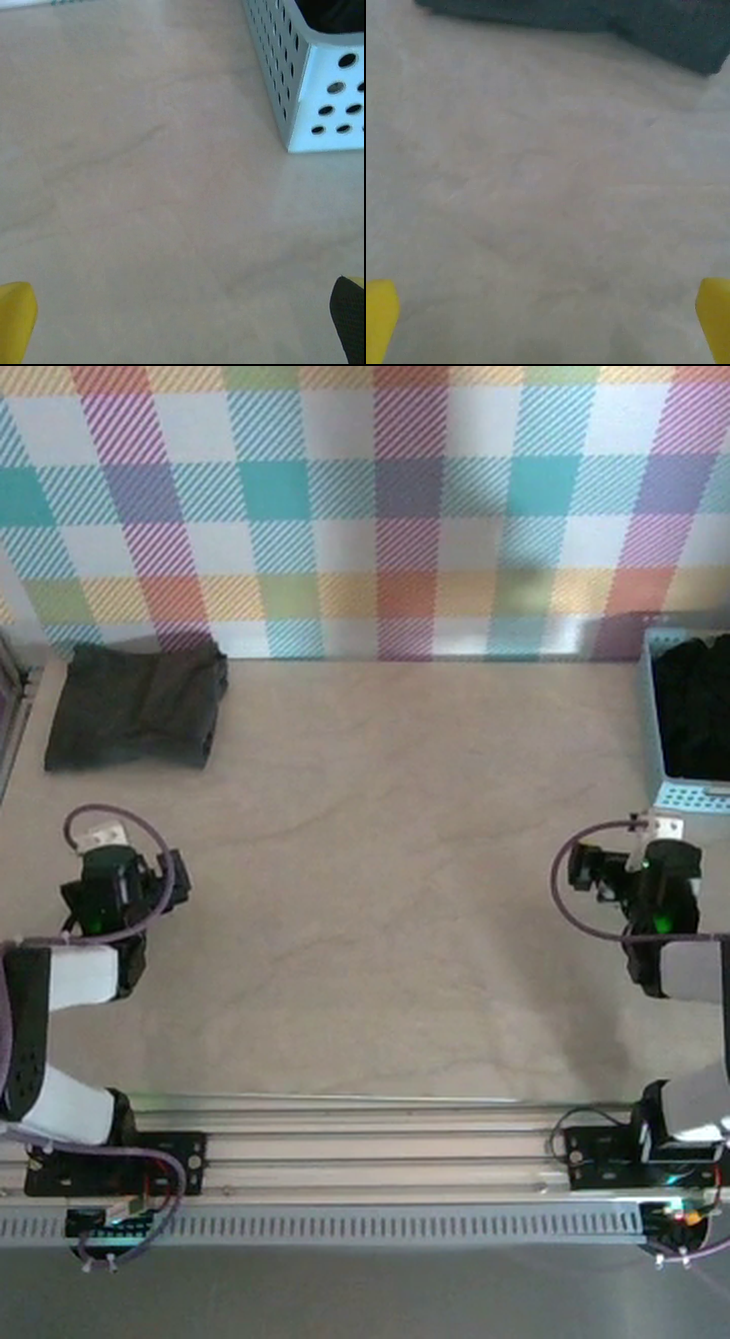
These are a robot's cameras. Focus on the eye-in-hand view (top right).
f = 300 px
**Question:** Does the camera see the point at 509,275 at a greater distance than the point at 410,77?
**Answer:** No.

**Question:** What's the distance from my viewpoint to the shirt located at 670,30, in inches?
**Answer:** 8.5 in.

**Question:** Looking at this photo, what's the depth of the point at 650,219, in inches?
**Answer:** It's about 6.1 in away.

